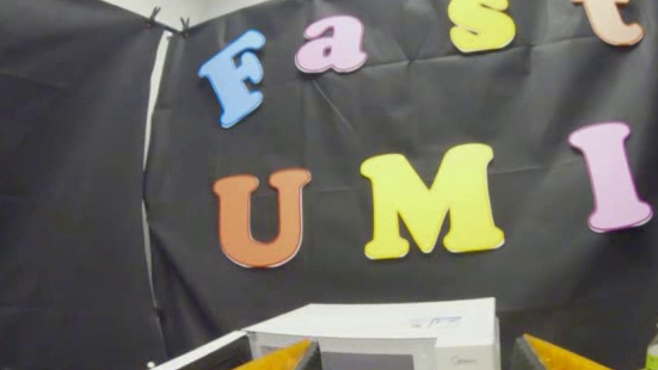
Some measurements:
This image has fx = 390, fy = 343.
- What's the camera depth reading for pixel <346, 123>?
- 105.4 cm
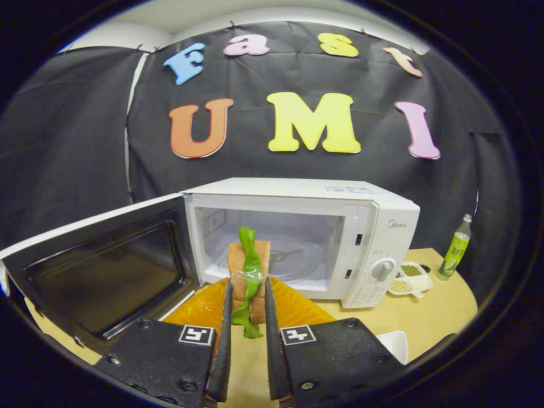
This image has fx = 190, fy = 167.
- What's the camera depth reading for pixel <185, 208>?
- 32.6 cm
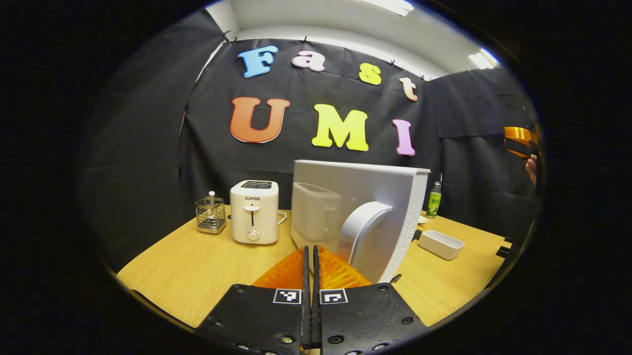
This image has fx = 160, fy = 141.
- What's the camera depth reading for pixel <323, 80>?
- 78.5 cm
